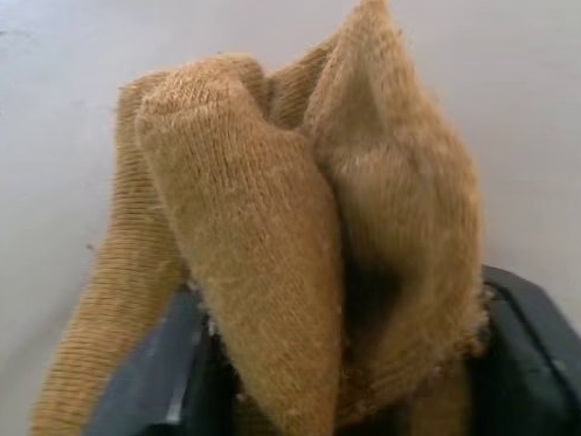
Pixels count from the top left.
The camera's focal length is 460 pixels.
I'd like the distance from the camera to point (251, 112). I need it in cm.

7.8cm

Of point (21, 106) and point (331, 167), which one is farther from the camera?

Point (21, 106)

How far back from the lens is point (316, 241), in cm?

7.0cm

What distance separates point (161, 154) from the camera, in cm?

7.4cm

